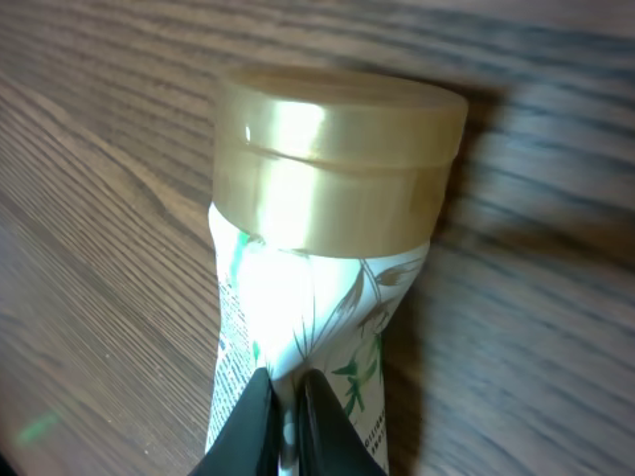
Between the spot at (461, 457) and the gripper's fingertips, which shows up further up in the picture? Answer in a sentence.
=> In the picture, the gripper's fingertips appear further up.
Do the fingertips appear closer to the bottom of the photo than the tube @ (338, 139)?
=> Yes.
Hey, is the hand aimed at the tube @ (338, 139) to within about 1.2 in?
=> no
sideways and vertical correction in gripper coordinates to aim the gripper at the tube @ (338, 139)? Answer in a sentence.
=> To line the gripper up with the tube @ (338, 139) in its own frame, it should move 1.0 cm to the right and 5.3 cm up.
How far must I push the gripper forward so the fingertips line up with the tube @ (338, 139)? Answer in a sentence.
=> The approach-axis offset between the TCP and the tube @ (338, 139) is 1.3 cm.
